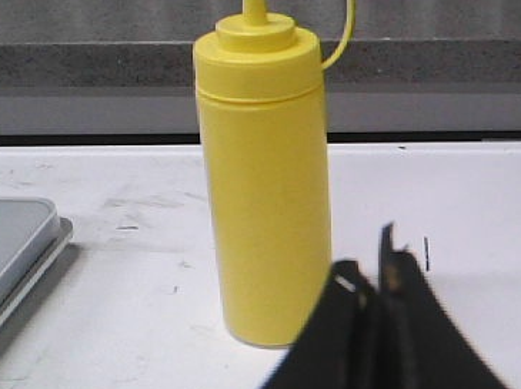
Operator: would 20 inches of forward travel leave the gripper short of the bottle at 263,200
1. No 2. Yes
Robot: 1
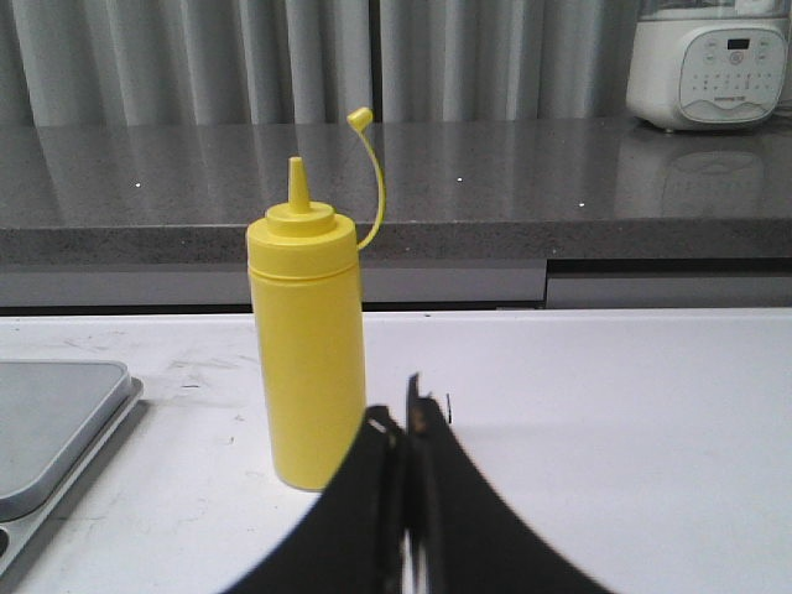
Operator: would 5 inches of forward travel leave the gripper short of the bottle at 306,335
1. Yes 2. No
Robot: 1
